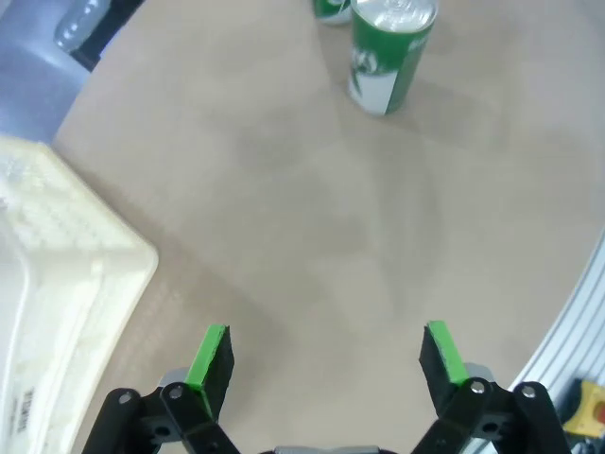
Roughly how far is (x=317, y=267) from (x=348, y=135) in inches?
4.77

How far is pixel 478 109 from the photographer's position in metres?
0.28

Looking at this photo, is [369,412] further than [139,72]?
No

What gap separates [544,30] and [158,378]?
0.58m

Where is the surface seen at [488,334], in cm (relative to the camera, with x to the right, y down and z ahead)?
(17.4, 9.4, 27.7)

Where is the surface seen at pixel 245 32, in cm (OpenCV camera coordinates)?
(-5.9, -21.1, 31.6)

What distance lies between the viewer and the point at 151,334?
325 mm

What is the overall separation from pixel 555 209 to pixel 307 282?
25.2 centimetres

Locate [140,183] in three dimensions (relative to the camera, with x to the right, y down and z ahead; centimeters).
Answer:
(-16.8, -5.2, 32.9)

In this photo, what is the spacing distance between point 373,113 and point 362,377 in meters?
0.24

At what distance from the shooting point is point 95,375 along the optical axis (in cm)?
32.3

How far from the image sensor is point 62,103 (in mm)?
1361

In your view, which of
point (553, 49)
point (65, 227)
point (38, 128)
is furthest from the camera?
point (38, 128)

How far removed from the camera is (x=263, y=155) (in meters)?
0.31

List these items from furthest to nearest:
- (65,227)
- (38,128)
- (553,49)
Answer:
(38,128) → (553,49) → (65,227)

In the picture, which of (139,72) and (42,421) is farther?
(139,72)

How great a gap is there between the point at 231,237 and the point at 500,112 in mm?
286

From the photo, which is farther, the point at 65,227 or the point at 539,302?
the point at 539,302

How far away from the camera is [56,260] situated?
18.9 centimetres

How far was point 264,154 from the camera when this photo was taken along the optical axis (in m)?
0.31

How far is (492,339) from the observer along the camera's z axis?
27.7cm

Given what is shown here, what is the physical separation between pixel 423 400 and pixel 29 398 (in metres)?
0.38

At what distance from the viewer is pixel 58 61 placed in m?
1.37
